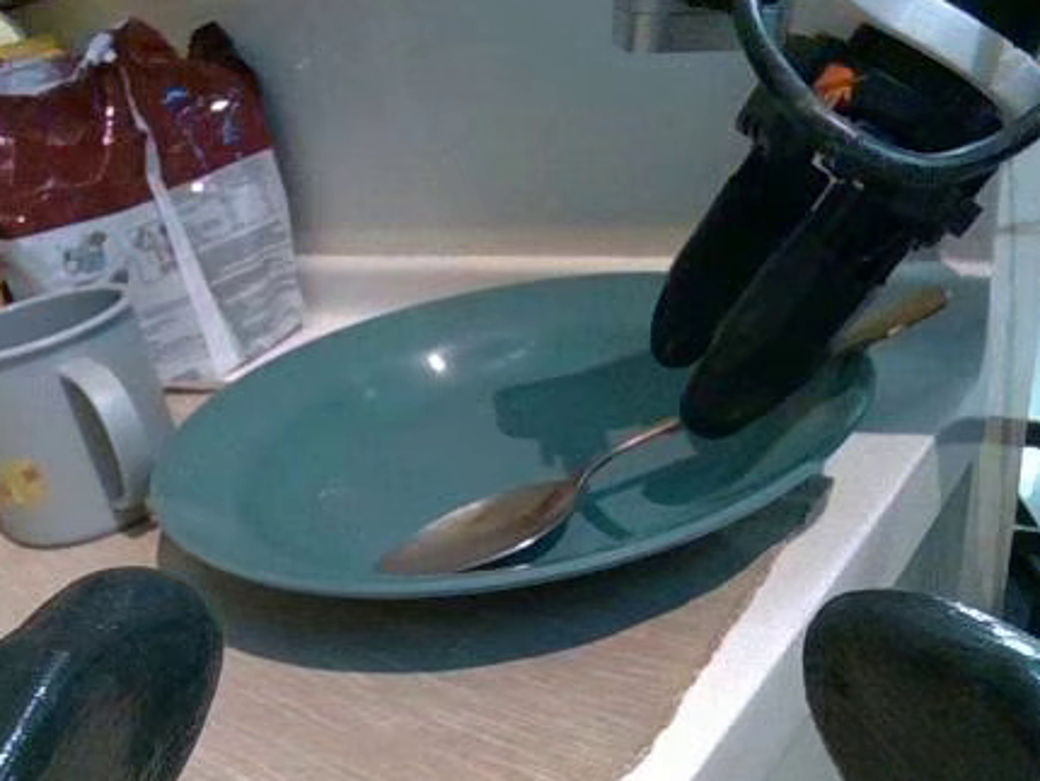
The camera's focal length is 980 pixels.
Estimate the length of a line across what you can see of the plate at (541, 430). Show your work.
Physical span ≈ 21.6 cm
Opposite edges: (156, 508), (870, 365)
Span in the image = √((870 - 156)² + (508 - 365)²) = 728 px
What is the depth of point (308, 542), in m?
0.311
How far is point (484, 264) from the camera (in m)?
0.476
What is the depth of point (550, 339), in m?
0.399
